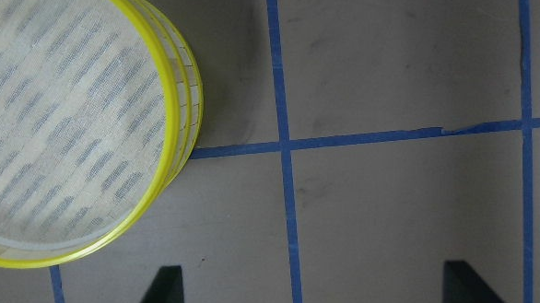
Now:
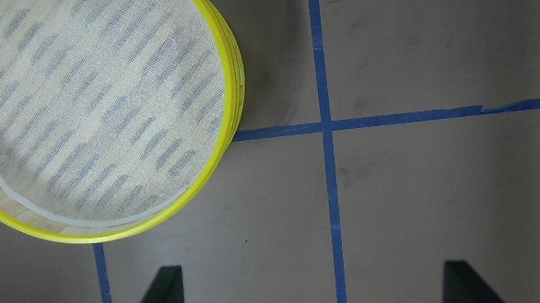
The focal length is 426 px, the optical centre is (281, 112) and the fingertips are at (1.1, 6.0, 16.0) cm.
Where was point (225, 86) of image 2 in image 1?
[167, 111]
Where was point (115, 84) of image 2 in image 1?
[61, 105]
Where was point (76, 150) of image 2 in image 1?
[21, 171]
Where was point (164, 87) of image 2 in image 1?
[110, 108]
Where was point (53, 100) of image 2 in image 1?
out of view
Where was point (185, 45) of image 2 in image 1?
[131, 67]
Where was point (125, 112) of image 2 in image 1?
[71, 134]
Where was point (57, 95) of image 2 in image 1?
[2, 115]
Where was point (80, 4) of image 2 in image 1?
[26, 23]
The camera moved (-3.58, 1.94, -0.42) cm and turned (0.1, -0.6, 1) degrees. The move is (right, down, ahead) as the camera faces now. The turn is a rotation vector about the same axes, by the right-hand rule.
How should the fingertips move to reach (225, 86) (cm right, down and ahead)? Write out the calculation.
In image 1: (167, 111)
Lens distortion: small
Corrected for the turn = (167, 111) rotated by (-0.1, 0.6, -1) degrees = (172, 114)
Parallax in x = 172 - 225 = -53 px
Pixels from centre = 172 - 281 = -109 px
Depth = (focal length * move right - pixels from centre * move ahead) / parallax = (426 * (-3.58) - (-109) * (-0.42)) / (-53) = (-1525.08 - 45.78) / (-53) = -1570.86 / (-53) = 29.6 cm
Right of the camera = (x - centre x) * depth / focal length = (225 - 281) * 29.6 / 426 = -3.9 cm
Down from the camera = (y - centre y) * depth / focal length = (86 - 112) * 29.6 / 426 = -1.8 cm
From the fingertips = (right, down, depth) - fingertips = (-3.9, -1.8, 29.6) - (1.1, 6.0, 16.0) = (-5.0, -7.8, 13.6) cm
Between the fingers? no
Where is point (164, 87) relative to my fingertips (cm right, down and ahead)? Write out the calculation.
In image 1: (110, 108)
Lens distortion: small
Corrected for the turn = (110, 108) rotated by (-0.1, 0.6, -1) degrees = (115, 112)
Parallax in x = 115 - 164 = -49 px
Pixels from centre = 115 - 281 = -166 px
Depth = (focal length * move right - pixels from centre * move ahead) / parallax = (426 * (-3.58) - (-166) * (-0.42)) / (-49) = (-1525.08 - 69.72) / (-49) = -1594.8 / (-49) = 32.5 cm
Right of the camera = (x - centre x) * depth / focal length = (164 - 281) * 32.5 / 426 = -8.9 cm
Down from the camera = (y - centre y) * depth / focal length = (87 - 112) * 32.5 / 426 = -1.9 cm
From the fingertips = (right, down, depth) - fingertips = (-8.9, -1.9, 32.5) - (1.1, 6.0, 16.0) = (-10.0, -7.9, 16.5) cm
Between the fingers? no
